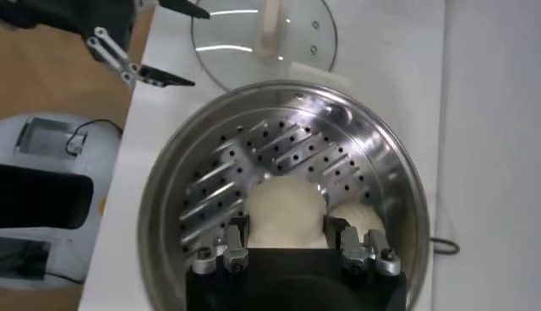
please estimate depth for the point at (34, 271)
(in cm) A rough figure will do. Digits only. 89
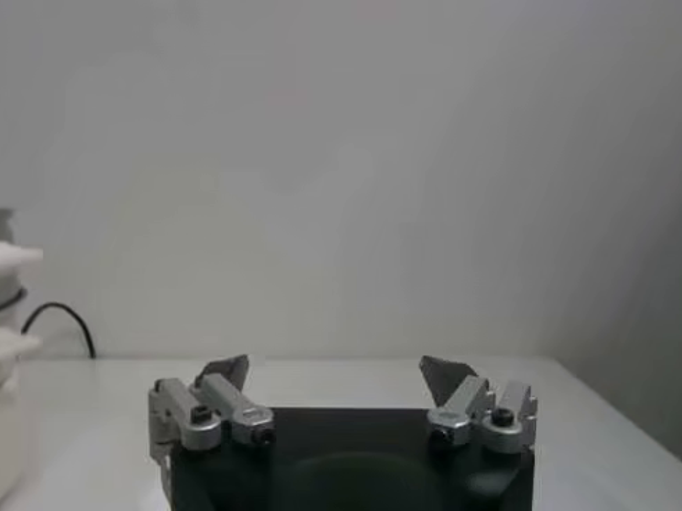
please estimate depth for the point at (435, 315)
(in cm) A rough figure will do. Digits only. 63
